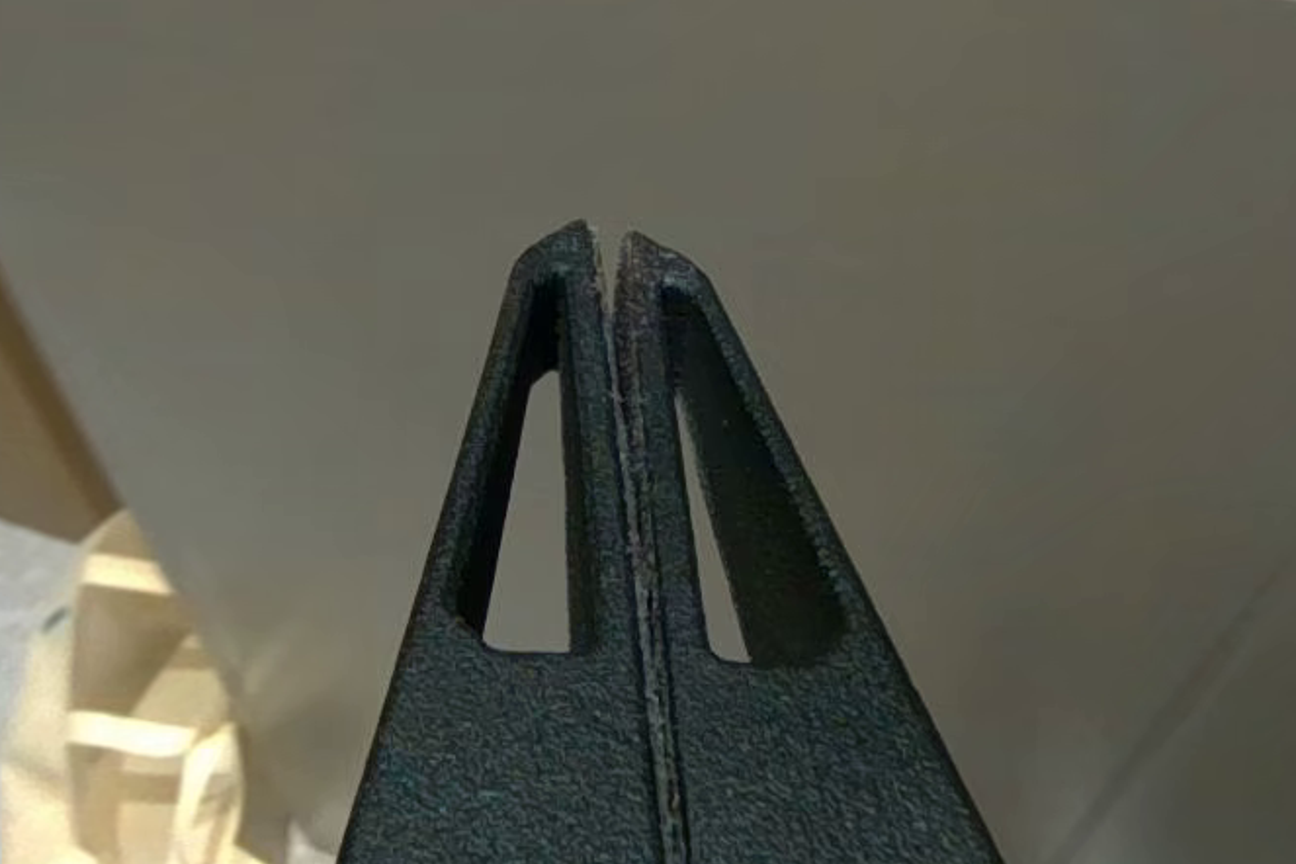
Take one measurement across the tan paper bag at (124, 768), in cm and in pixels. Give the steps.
Real size ≈ 17.2 cm
Endpoints: (3, 821), (234, 721)
Apparent size = √((234 − 3)² + (821 − 721)²) = 252 px
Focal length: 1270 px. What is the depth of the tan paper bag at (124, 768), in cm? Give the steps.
Distance = focal length × real size / apparent size = 1270 × 17.2 / 252 = 86.7 cm
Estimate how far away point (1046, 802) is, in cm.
55.2
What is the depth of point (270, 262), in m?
0.52
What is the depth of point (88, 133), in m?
0.52
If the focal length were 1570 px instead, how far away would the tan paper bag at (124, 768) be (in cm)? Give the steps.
Distance = focal length × real size / apparent size = 1570 × 17.2 / 252 = 107.2 cm
